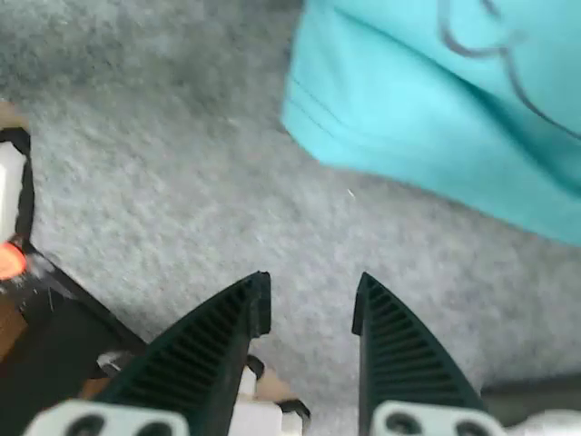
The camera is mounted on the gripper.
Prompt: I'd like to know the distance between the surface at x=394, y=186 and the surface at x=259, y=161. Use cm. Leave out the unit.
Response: 6.3

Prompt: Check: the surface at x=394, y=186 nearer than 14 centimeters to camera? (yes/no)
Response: no

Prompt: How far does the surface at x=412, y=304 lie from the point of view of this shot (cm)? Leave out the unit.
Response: 22.8

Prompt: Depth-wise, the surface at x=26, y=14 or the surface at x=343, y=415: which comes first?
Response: surface at x=26, y=14

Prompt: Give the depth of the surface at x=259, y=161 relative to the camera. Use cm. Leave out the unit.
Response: 18.5

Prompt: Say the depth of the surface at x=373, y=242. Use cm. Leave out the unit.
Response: 20.6

